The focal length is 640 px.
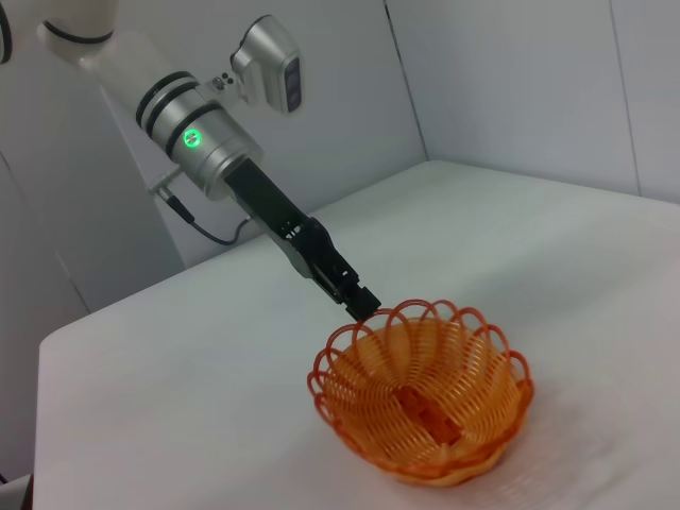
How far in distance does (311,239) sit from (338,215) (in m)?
0.48

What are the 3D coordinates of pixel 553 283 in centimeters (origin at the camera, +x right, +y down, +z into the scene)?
(17.5, 2.3, 54.8)

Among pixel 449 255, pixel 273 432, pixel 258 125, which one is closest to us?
pixel 273 432

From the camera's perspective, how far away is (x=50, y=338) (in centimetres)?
83.0

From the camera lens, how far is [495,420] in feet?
1.30

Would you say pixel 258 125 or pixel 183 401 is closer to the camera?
pixel 183 401

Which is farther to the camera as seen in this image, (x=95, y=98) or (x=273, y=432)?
(x=95, y=98)

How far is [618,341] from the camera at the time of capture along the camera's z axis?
0.45m

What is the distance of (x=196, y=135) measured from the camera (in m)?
0.43

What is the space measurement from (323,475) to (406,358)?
0.10 metres

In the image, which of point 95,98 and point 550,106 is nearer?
point 550,106

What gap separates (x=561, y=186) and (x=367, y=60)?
38.0cm

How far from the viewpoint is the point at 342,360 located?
472 mm

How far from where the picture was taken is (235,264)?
0.86 metres

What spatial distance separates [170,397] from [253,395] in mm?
93

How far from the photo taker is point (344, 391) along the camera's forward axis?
456mm

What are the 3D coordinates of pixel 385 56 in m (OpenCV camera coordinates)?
(0.058, -0.302, 0.975)

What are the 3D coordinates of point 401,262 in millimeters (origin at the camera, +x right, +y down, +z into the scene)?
(58, 7, 687)

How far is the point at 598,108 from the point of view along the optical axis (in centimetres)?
65.5

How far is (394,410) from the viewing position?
1.446 ft

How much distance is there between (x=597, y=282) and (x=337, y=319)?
0.769ft

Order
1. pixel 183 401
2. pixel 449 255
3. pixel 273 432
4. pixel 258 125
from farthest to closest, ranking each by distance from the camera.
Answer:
pixel 258 125 → pixel 449 255 → pixel 183 401 → pixel 273 432

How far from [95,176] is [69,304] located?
0.25 m
